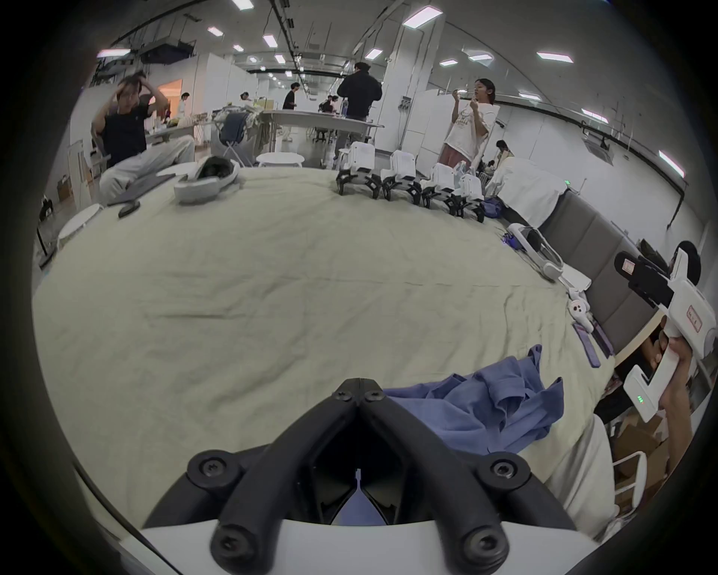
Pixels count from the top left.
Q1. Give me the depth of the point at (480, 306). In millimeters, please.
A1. It's roughly 378 mm from the lens.

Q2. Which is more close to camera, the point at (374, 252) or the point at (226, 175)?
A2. The point at (374, 252) is nearer.

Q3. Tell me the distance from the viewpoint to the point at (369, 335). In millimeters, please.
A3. 275 mm.

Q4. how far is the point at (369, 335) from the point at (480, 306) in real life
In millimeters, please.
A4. Straight line: 251 mm.

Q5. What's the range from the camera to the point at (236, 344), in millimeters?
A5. Somewhere near 218 mm.

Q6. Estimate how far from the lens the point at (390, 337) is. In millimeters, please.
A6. That's 280 mm.

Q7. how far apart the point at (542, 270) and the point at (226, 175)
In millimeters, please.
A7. Around 1175 mm.

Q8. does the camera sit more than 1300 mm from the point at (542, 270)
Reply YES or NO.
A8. NO.

